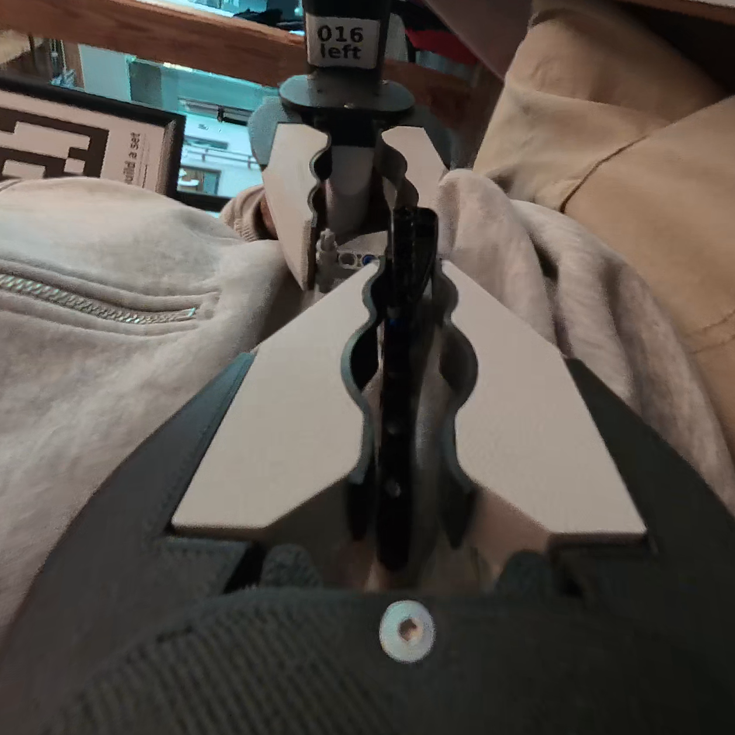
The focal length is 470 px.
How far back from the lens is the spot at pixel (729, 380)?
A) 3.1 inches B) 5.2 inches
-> B)
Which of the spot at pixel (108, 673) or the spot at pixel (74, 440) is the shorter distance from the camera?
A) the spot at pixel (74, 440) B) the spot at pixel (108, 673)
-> B)
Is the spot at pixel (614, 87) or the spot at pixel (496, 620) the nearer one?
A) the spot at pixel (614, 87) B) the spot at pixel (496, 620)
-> B)
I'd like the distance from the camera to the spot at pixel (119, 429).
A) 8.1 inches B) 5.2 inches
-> B)
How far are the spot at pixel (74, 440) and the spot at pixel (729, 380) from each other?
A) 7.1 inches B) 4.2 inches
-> A)
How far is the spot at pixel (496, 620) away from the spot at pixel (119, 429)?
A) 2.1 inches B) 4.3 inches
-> B)
